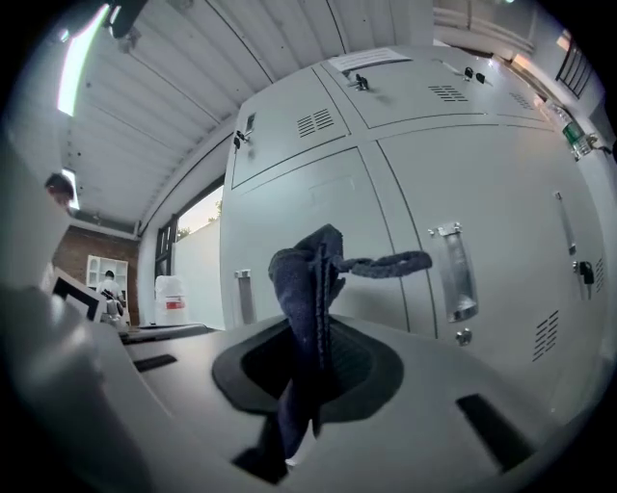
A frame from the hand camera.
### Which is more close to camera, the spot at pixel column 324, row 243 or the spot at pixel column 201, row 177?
the spot at pixel column 324, row 243

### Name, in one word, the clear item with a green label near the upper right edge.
Bottle

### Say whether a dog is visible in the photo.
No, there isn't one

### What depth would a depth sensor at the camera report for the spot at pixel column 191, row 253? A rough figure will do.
~1.75 m

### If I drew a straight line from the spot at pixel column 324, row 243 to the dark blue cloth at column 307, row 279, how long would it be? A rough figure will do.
~0.03 m

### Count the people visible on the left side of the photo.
Two people

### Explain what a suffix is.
A suffix is a group of letters added to the end of a word to change its meaning or function.

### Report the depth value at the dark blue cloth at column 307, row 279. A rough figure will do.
~0.09 m

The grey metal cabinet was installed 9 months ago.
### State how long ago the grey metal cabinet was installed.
9 months ago

